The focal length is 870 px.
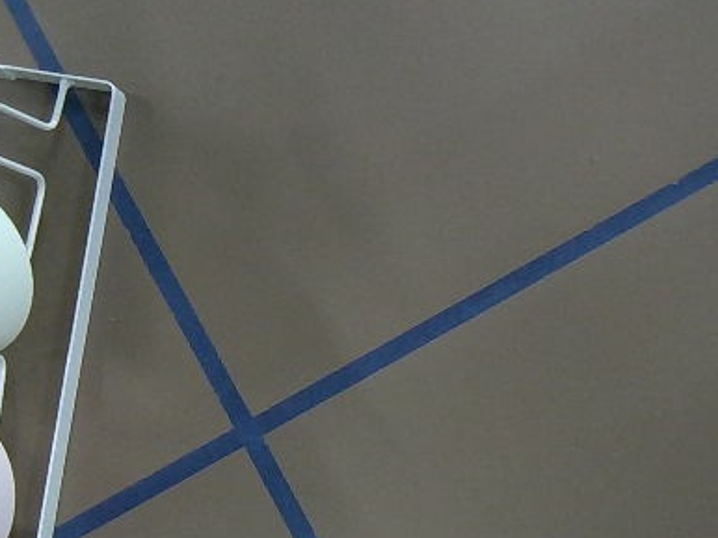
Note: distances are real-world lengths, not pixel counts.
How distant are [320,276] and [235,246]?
0.142 feet

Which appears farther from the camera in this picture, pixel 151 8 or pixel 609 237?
pixel 151 8

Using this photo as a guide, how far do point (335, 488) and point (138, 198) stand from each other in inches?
6.58

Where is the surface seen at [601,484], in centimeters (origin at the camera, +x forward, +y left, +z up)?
(38.9, -11.2, -10.0)

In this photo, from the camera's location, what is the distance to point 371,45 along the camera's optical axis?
1.390 ft

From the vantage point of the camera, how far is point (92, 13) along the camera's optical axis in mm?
438

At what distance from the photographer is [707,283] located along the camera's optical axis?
395mm

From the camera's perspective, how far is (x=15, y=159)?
432 mm

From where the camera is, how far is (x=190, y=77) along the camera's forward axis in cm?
43.0

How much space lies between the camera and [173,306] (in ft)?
1.370

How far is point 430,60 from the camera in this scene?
0.420m

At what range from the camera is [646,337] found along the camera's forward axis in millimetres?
395

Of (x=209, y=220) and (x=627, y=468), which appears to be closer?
(x=627, y=468)

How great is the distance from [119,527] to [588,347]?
0.771 feet

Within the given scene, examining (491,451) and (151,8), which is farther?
(151,8)

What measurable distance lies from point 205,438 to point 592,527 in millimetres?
185

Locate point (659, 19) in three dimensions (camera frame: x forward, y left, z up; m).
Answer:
(0.412, -0.144, 0.119)

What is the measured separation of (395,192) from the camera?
0.414 metres

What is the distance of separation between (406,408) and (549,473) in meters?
0.073

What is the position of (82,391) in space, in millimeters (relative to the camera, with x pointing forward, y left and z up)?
(416, 130, -58)

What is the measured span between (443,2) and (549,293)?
149 mm
